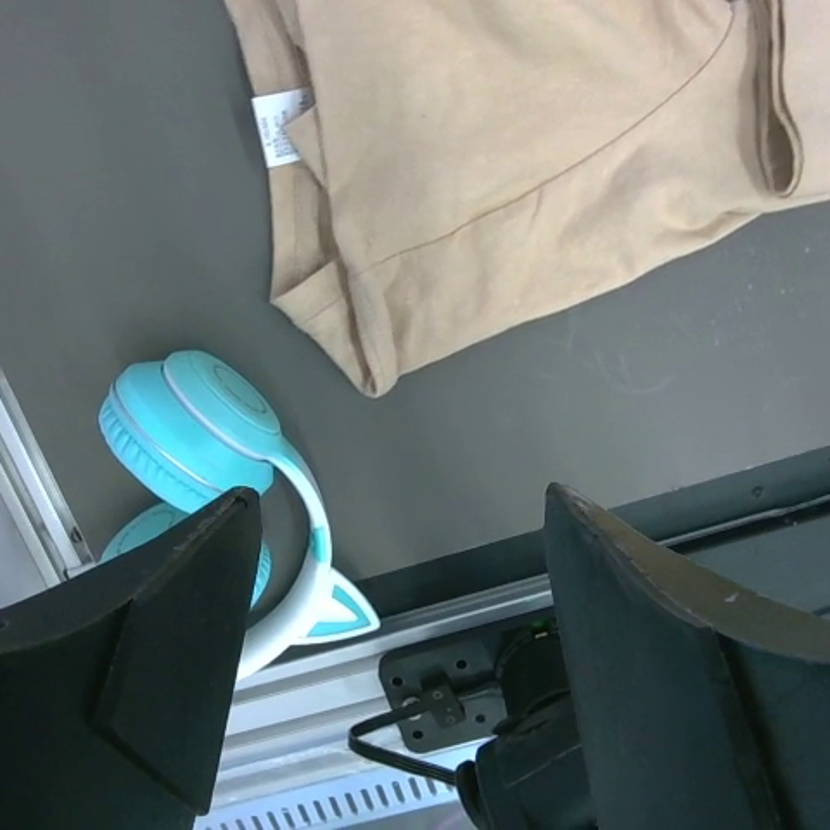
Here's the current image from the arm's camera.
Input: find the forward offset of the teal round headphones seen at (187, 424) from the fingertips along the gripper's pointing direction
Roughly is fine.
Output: Looks like 10 centimetres.
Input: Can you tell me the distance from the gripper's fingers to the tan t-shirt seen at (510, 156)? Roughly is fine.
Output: Close to 24 centimetres.
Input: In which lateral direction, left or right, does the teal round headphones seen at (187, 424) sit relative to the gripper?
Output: Confirmed: left.
